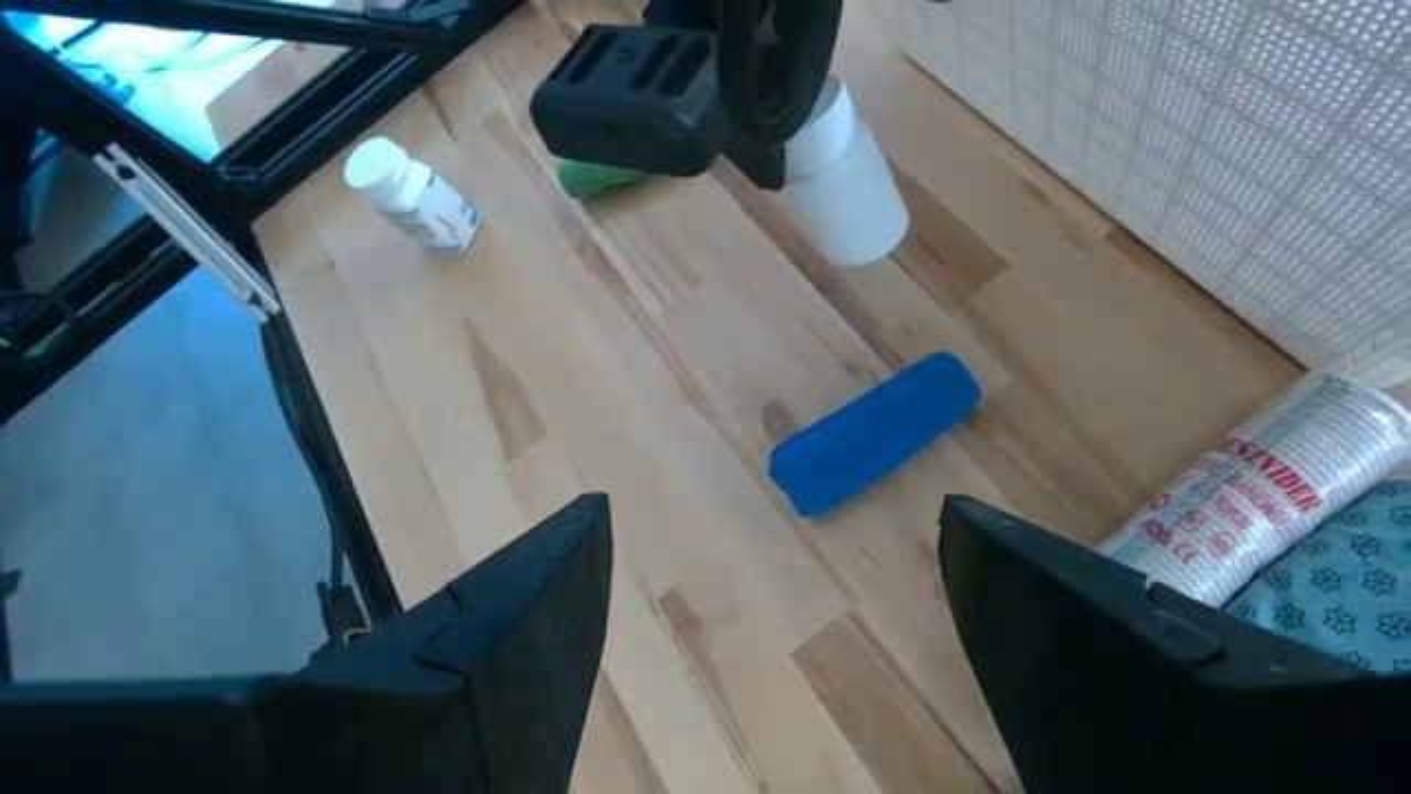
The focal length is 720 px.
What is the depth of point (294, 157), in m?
0.598
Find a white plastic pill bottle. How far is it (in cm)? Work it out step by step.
Position in the image: (404, 188)
Edges: (394, 221), (432, 170)
Size in the image = sqrt((432 - 394)**2 + (221 - 170)**2) = 64 px
Physical size ~ 4.3 cm
Distance = focal length * physical size / size in the image = 720 * 4.3 / 64 = 48.4 cm
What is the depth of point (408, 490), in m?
0.463
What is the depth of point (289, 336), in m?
0.549
